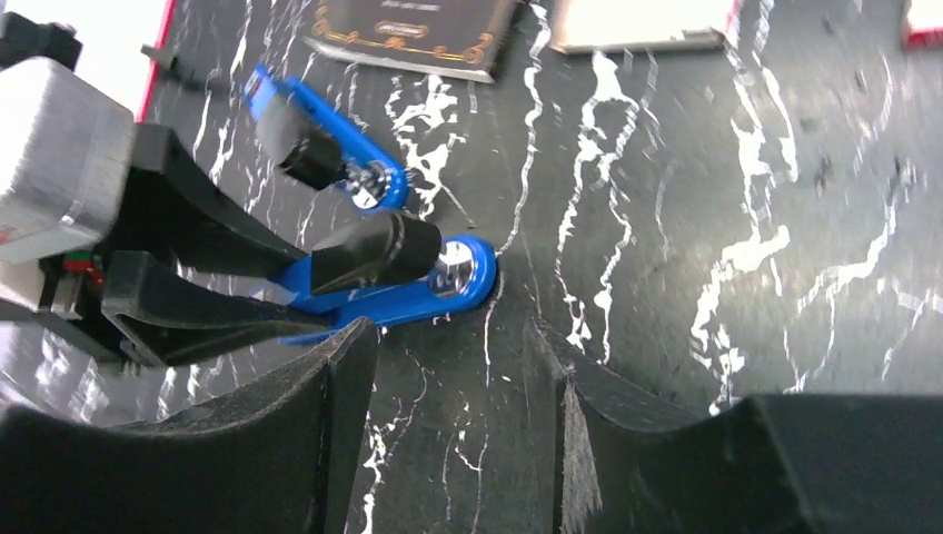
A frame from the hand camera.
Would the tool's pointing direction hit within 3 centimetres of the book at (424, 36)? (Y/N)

Y

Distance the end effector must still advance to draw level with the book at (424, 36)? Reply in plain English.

Ignoring sideways offset, the book at (424, 36) is ahead of the fingertips along the tool axis by 0.191 metres.

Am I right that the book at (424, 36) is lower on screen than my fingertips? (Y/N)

N.

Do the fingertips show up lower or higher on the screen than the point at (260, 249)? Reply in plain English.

In the shot, the fingertips appear lower than the point at (260, 249).

